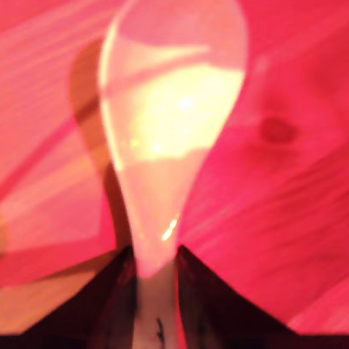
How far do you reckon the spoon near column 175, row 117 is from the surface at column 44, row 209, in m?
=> 0.054 m
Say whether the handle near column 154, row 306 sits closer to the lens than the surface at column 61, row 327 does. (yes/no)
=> No
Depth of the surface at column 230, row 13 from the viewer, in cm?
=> 13.8 cm
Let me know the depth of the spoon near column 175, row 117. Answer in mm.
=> 129 mm
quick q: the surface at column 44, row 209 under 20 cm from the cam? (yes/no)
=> Yes
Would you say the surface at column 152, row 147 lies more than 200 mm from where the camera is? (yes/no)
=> No
